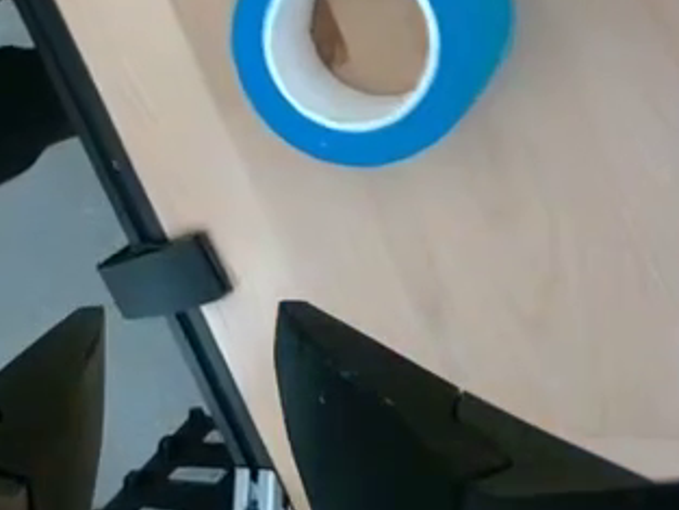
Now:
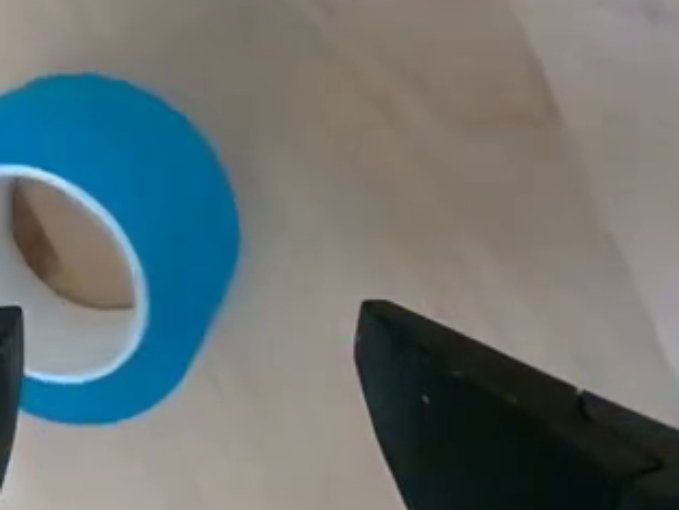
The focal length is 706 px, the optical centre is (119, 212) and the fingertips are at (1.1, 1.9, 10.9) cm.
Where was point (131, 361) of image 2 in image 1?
[412, 111]
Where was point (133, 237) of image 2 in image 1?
[436, 10]
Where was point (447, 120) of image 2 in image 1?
out of view
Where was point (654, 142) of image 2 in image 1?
out of view
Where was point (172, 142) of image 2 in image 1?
out of view
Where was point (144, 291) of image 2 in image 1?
[436, 51]
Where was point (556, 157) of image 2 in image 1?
out of view
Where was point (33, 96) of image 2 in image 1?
out of view
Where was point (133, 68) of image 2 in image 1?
out of view
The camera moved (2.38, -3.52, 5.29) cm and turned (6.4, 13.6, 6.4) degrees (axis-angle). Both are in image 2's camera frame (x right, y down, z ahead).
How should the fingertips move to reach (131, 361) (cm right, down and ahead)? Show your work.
In image 1: (412, 111)
Lens distortion: small
Without the rotation = (412, 111) rotated by (-6.4, -13.6, -6.4) degrees = (221, 174)
Parallax in y = 174 − 361 = -187 px
Pixels from centre = 174 − 212 = -38 px
Depth = (focal length × move down − pixels from centre × move ahead) / parallax = (706 × (-3.52) − (-38) × 5.29) / (-187) = (-2485.12 − (-201.02)) / (-187) = -2284.1 / (-187) = 12.2 cm
Right of the camera = (x − centre x) × depth / focal length = (131 − 119) × 12.2 / 706 = 0.2 cm
Down from the camera = (y − centre y) × depth / focal length = (361 − 212) × 12.2 / 706 = 2.6 cm
Offset = (right, down, depth) − fingertips = (0.2, 2.6, 12.2) − (1.1, 1.9, 10.9) = (-0.9, 0.7, 1.3) cm
If I closed now, would that point be between the fingertips? maybe
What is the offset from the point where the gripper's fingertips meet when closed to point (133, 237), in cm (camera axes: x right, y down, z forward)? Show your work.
In image 1: (436, 10)
Lens distortion: small
Without the rotation = (436, 10) rotated by (-6.4, -13.6, -6.4) degrees = (228, 82)
Parallax in y = 82 − 237 = -155 px
Pixels from centre = 82 − 212 = -130 px
Depth = (focal length × move down − pixels from centre × move ahead) / parallax = (706 × (-3.52) − (-130) × 5.29) / (-155) = (-2485.12 − (-687.7)) / (-155) = -1797.42 / (-155) = 11.6 cm
Right of the camera = (x − centre x) × depth / focal length = (133 − 119) × 11.6 / 706 = 0.2 cm
Down from the camera = (y − centre y) × depth / focal length = (237 − 212) × 11.6 / 706 = 0.4 cm
Offset = (right, down, depth) − fingertips = (0.2, 0.4, 11.6) − (1.1, 1.9, 10.9) = (-0.9, -1.5, 0.7) cm
If I closed now, would that point be between the fingertips? maybe
